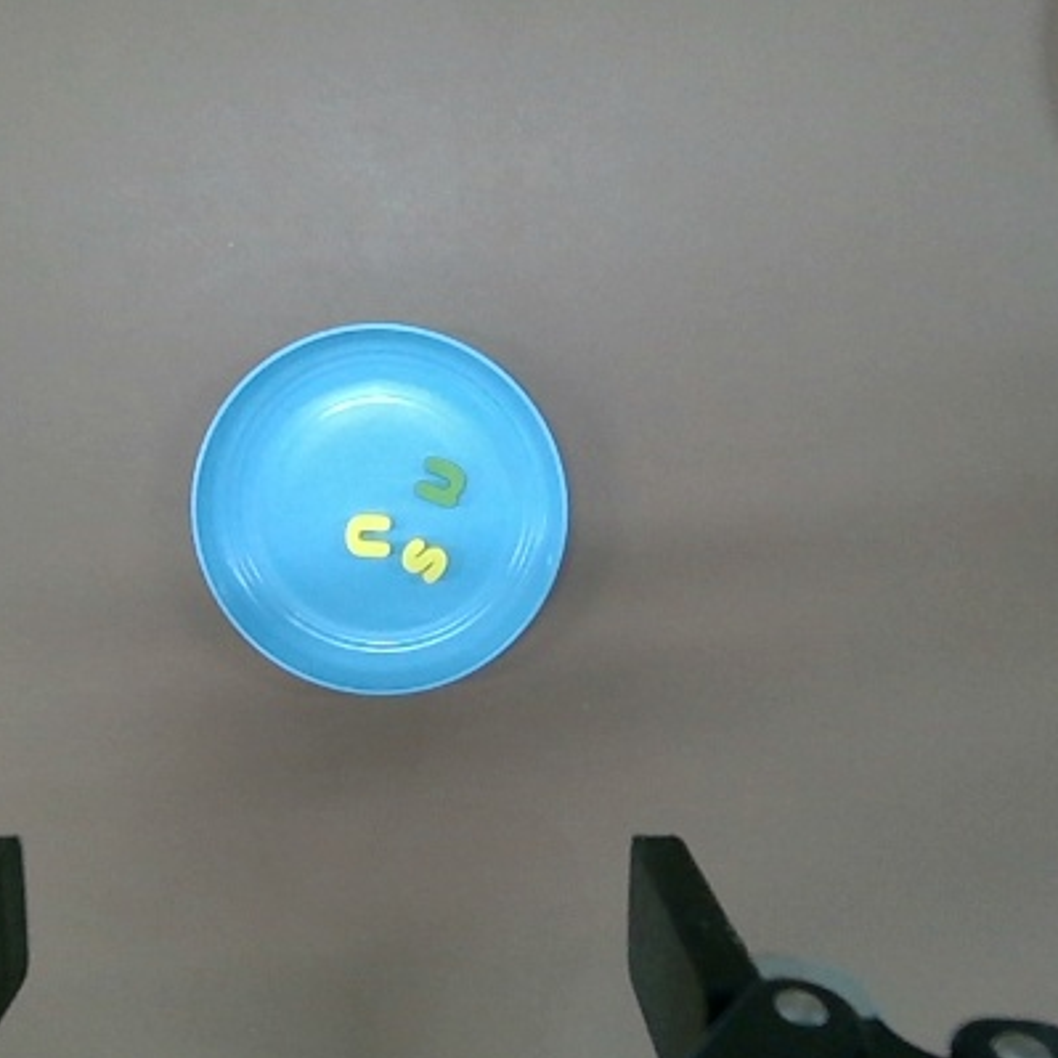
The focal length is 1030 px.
### Before the grasp: does the blue plate fit within a 8 centimetres grip aperture?
No.

